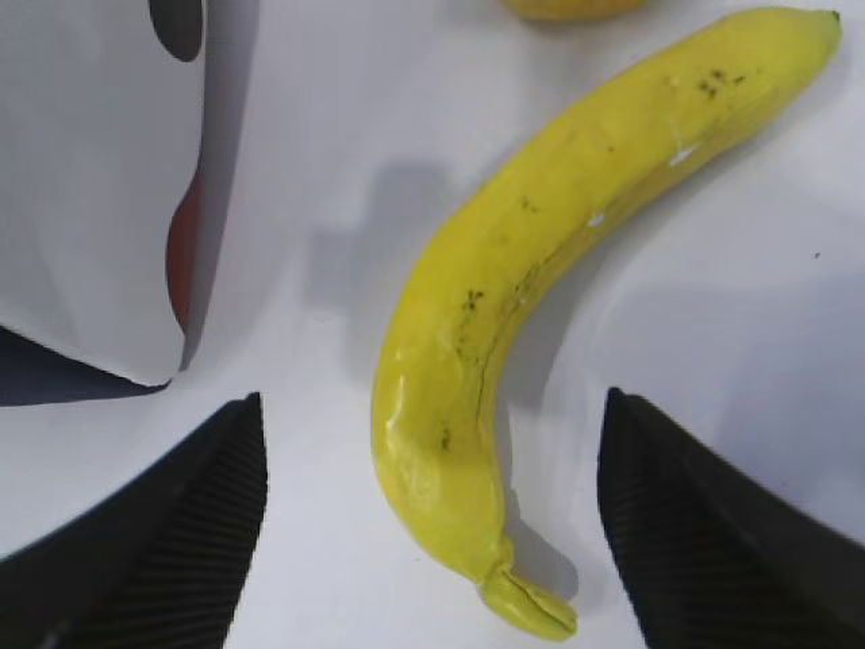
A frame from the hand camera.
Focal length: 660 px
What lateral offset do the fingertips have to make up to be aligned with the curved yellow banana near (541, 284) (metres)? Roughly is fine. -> Estimate: 0.03 metres right.
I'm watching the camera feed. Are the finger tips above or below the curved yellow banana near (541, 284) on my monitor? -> In the photo, the finger tips are below the curved yellow banana near (541, 284).
